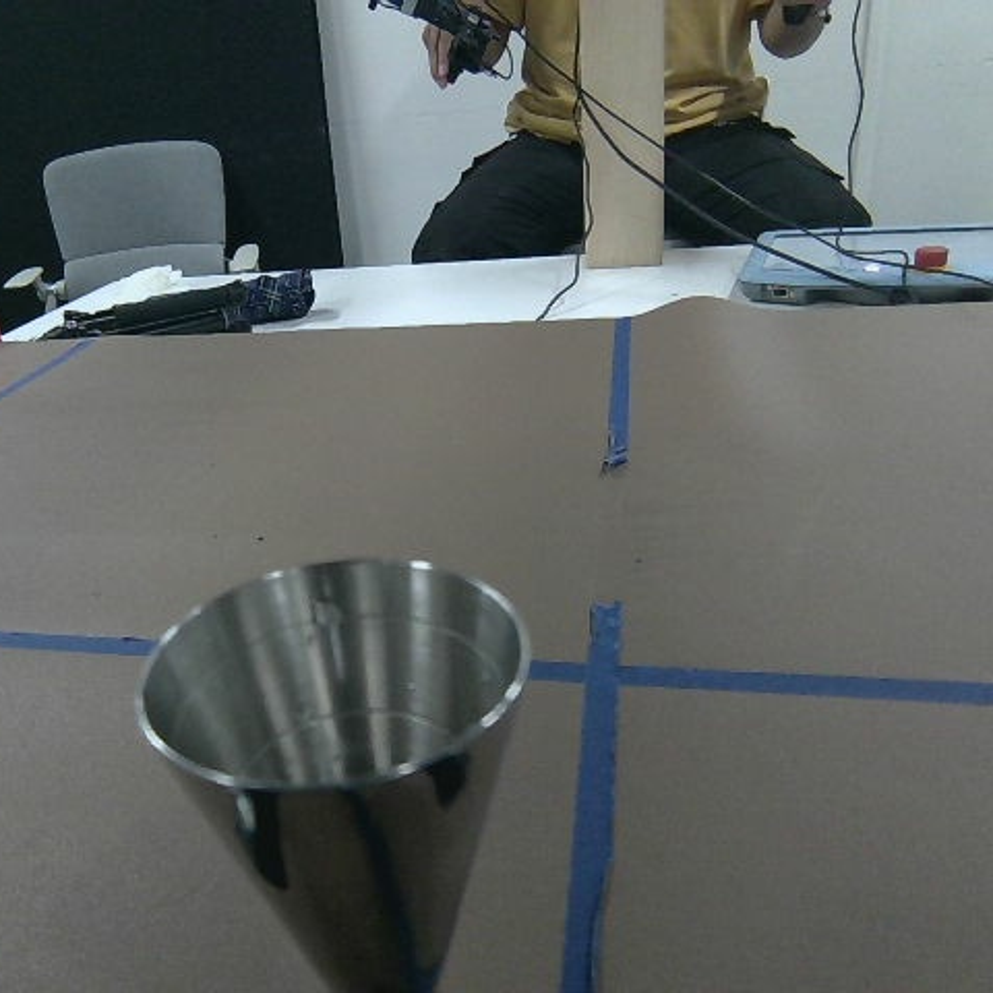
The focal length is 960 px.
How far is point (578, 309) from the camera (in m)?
1.058
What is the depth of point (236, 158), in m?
2.360
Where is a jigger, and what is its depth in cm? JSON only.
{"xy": [327, 704], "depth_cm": 14.3}
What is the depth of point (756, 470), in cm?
41.7
